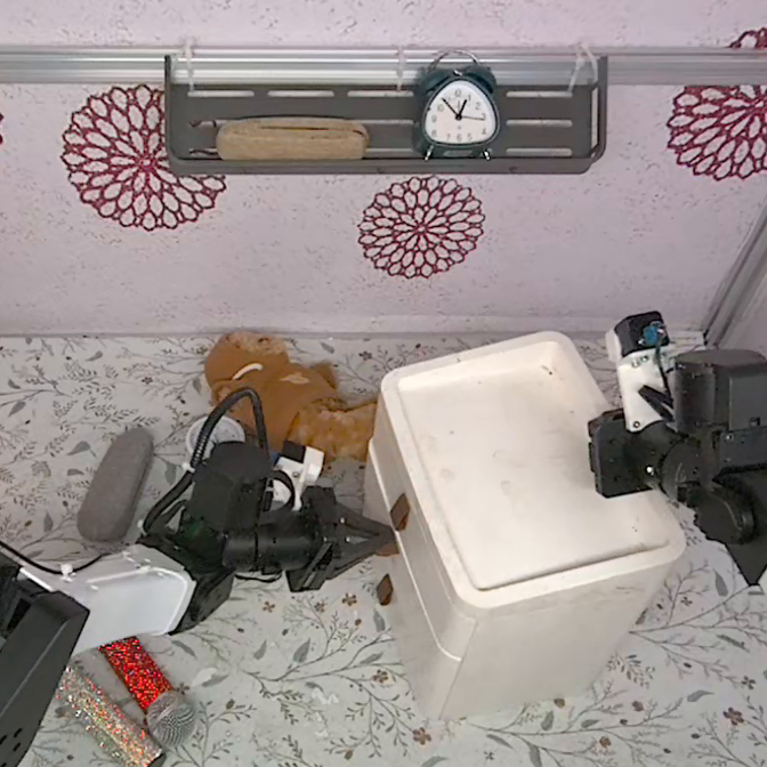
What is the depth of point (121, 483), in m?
1.045
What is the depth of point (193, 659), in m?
0.933
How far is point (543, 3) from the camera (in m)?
0.918
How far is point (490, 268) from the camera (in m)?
1.203
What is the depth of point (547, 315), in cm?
126.5
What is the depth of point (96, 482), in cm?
106.0
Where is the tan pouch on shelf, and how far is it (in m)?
(235, 139), 0.904 m
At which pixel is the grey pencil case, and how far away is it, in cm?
(118, 482), 105.4 cm
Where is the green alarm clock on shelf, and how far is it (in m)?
(458, 107), 0.918 m
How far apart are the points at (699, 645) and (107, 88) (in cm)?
91.9
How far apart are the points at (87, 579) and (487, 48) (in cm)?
73.7
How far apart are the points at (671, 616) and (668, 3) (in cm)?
67.4
